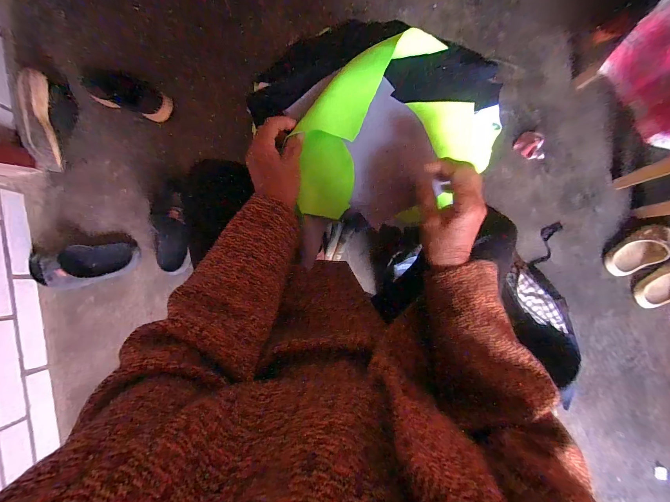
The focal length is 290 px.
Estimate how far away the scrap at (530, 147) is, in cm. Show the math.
Edge pixels: (512, 145), (543, 145)
Real size ≈ 9.5 cm
Apparent size = 543 - 512 = 31 px
Depth = focal length * real size / apparent size = 290 * 9.5 / 31 = 88.9 cm
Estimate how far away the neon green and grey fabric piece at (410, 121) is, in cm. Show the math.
Edge pixels: (293, 130), (501, 130)
Real size ≈ 28.4 cm
Apparent size = 501 - 293 = 208 px
Depth = focal length * real size / apparent size = 290 * 28.4 / 208 = 39.6 cm
